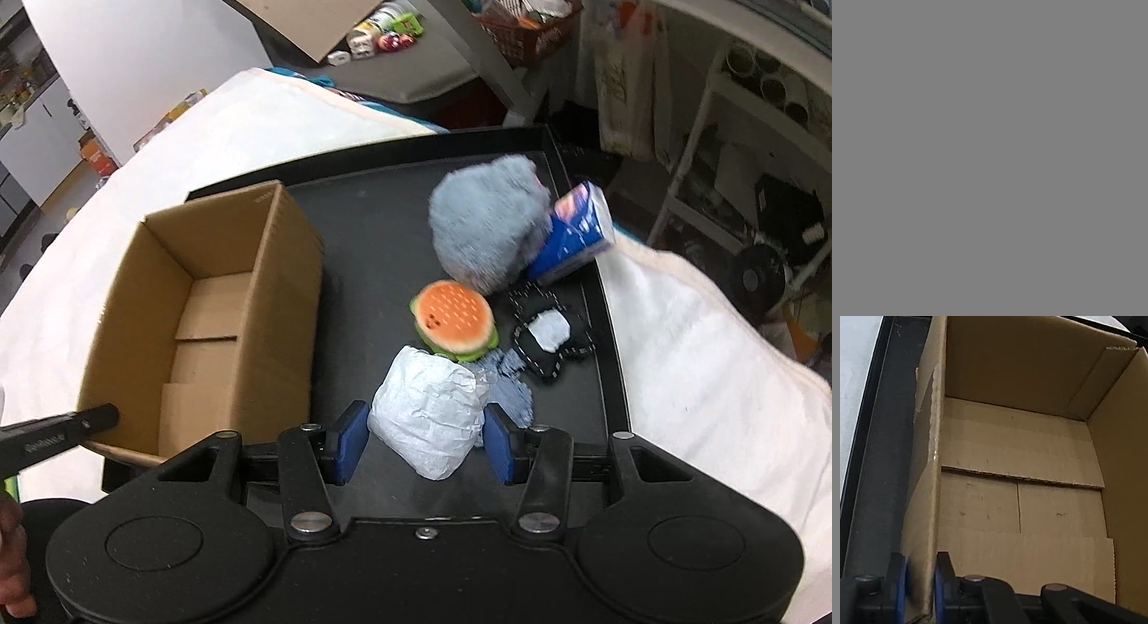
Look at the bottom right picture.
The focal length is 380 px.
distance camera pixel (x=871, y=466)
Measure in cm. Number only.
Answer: 25.0
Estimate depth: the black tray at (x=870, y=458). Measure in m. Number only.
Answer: 0.253
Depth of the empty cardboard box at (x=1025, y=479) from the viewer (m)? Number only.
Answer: 0.263
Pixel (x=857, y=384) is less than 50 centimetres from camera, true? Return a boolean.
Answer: True
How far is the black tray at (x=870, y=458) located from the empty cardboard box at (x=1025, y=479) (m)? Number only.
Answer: 0.111
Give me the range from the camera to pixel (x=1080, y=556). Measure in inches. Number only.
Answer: 9.3
